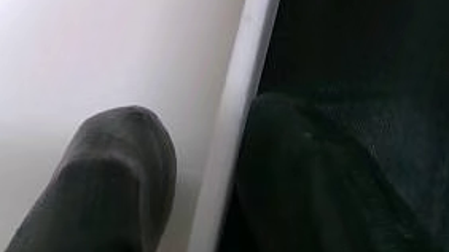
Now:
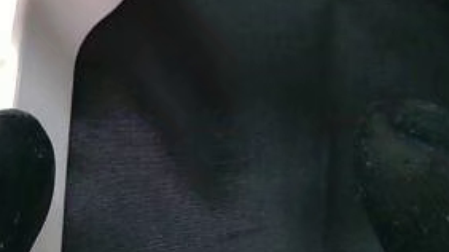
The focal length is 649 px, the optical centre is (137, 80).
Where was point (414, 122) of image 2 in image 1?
on the gripper
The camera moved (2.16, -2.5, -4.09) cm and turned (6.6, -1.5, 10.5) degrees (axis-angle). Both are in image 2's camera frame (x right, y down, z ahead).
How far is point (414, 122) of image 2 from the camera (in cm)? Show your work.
Same point in image 1: it moves with the camera, so can't triangulate
Estimated depth ~ 8.4 cm
